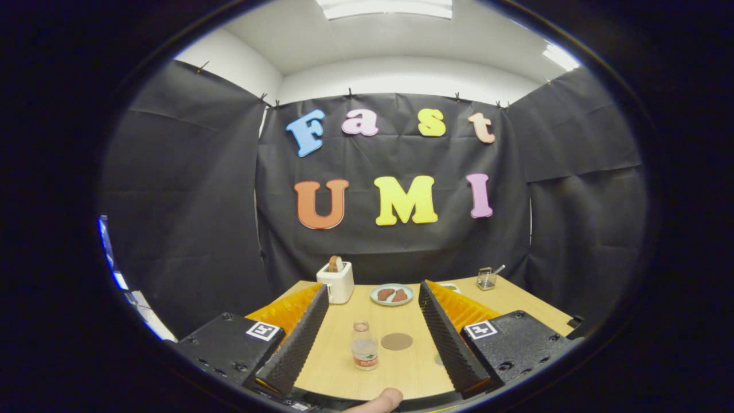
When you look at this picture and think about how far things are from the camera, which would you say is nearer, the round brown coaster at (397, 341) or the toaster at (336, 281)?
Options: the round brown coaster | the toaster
the round brown coaster
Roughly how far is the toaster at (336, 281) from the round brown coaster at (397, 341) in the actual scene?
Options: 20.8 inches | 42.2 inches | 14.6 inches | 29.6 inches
14.6 inches
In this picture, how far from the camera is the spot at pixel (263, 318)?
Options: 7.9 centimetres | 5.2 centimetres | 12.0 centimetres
7.9 centimetres
